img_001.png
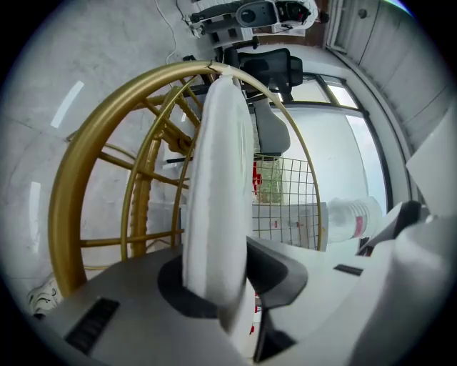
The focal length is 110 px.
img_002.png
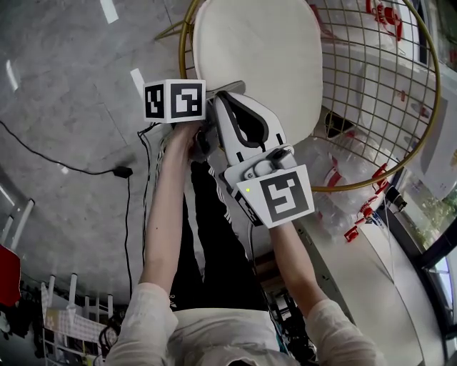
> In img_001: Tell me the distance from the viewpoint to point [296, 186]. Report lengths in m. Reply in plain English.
The camera is 1.060 metres from point [296, 186].
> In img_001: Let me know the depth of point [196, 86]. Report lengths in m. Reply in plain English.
The camera is 0.612 metres from point [196, 86].
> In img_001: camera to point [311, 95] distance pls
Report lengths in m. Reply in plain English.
That's 1.149 metres.
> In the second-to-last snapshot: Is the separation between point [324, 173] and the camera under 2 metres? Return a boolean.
true
